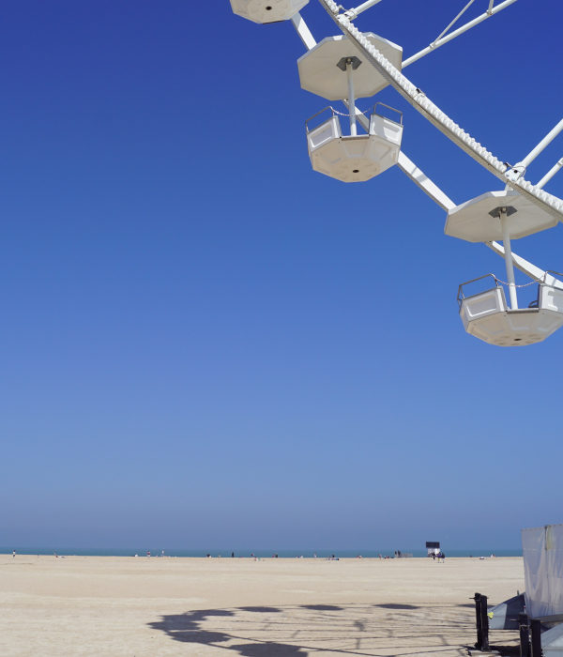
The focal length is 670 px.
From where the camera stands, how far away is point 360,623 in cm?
1842

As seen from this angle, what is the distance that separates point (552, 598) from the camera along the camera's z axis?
42.0ft

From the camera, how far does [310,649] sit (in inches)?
574

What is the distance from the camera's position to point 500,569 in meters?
54.8

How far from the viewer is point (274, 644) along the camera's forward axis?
15398 mm

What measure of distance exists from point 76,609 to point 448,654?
13.4m

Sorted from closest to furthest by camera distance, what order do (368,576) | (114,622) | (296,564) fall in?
1. (114,622)
2. (368,576)
3. (296,564)

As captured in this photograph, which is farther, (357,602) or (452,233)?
(357,602)

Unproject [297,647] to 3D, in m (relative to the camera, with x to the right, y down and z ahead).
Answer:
(0.36, 7.04, 14.91)

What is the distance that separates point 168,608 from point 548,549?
1414cm

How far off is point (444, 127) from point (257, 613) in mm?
16838

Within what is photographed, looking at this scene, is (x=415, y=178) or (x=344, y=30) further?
(x=415, y=178)

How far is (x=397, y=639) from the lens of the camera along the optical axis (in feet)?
51.2

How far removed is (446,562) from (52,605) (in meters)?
57.2

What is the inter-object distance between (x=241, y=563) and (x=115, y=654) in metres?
60.3

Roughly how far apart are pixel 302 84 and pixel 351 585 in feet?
92.0

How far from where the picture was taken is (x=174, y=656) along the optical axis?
13914mm

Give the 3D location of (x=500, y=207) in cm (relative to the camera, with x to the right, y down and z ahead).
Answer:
(447, -246, 1376)

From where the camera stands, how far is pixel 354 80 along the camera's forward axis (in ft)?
47.2

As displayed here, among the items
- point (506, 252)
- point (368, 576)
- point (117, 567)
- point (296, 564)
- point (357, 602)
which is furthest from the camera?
point (296, 564)

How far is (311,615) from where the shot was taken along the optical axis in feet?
67.9

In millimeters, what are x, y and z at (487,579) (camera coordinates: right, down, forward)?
(12155, 14813, 39812)

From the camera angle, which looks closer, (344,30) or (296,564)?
(344,30)
